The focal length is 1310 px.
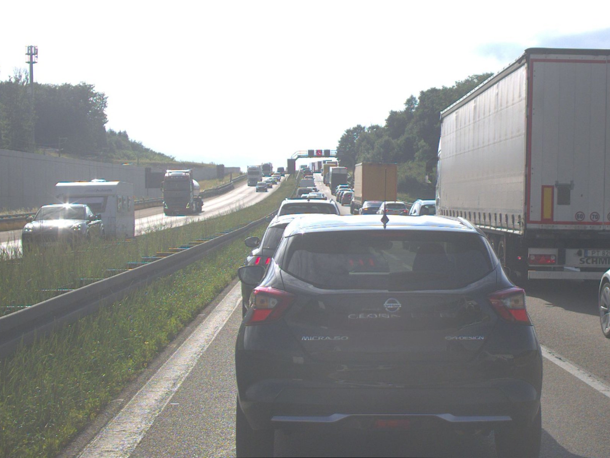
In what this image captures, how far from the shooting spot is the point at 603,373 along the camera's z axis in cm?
1198

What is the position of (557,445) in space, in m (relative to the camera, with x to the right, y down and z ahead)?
(1.52, 1.29, 7.86)

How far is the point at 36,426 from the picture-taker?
8.43 meters

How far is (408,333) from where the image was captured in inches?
280

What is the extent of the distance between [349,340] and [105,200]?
41.4 meters

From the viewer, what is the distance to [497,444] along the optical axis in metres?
7.40

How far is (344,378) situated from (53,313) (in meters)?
4.12

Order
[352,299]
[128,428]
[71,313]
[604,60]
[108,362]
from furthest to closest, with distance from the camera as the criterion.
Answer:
[604,60] > [71,313] > [108,362] > [128,428] > [352,299]

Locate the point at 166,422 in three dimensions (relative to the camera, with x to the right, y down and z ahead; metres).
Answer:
(-0.98, 1.36, 9.28)

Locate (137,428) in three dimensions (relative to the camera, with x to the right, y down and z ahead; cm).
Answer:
(-116, 136, 903)

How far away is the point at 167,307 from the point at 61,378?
5960 millimetres

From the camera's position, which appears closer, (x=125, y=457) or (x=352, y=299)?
(x=352, y=299)

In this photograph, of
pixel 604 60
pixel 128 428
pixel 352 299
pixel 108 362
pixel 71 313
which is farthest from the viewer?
pixel 604 60

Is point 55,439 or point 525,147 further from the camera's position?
point 525,147

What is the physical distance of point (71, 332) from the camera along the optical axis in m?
11.4

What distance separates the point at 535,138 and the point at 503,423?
556 inches

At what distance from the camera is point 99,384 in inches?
404

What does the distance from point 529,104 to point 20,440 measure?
14555 mm

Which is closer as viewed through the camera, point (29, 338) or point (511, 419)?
point (511, 419)

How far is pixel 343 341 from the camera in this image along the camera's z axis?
23.1ft

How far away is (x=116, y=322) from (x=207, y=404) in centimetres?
196

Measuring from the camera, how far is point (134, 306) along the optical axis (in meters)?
13.5

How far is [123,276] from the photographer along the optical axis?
15345 millimetres
